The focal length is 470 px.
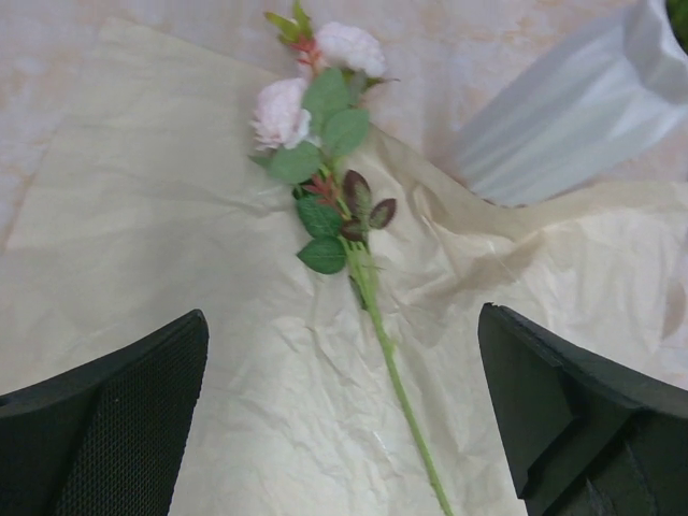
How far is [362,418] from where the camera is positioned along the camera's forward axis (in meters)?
0.371

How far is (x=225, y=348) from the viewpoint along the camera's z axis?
356mm

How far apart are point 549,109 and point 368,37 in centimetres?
17.4

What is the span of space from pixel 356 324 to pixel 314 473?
0.391 feet

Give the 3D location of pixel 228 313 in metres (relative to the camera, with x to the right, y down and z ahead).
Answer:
(-0.090, 0.043, 0.361)

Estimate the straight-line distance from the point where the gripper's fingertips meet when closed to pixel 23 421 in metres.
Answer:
0.097

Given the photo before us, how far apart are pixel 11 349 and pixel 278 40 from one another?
1.063ft

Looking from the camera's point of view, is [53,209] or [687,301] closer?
[53,209]

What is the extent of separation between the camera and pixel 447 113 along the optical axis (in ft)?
1.442

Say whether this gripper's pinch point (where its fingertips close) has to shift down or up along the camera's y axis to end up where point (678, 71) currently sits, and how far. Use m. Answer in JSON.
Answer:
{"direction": "up", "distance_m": 0.100}

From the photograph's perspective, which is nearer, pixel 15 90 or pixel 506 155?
pixel 506 155

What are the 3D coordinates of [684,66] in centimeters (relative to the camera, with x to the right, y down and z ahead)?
(14.4, -8.1, 19.3)

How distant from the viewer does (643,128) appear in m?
0.225

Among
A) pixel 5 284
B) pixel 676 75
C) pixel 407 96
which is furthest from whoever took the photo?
pixel 407 96

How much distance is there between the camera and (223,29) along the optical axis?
40.2cm

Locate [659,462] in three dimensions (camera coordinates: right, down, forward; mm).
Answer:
(44, 29, 64)

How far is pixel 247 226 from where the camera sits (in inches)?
14.85

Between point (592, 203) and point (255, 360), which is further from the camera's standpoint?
point (592, 203)

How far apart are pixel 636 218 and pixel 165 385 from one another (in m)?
0.411

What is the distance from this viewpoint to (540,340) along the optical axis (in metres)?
0.112

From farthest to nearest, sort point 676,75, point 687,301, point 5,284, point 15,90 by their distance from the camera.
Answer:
1. point 687,301
2. point 15,90
3. point 5,284
4. point 676,75

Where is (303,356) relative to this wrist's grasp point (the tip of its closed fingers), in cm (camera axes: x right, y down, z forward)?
(-3.3, 5.8, 21.8)

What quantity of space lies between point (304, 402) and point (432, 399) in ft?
0.342

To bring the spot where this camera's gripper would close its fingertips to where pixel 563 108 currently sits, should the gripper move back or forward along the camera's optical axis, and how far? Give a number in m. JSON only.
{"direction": "forward", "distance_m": 0.097}

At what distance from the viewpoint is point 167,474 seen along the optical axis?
114 mm

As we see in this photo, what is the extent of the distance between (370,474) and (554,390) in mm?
306

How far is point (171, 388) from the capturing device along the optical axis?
116mm
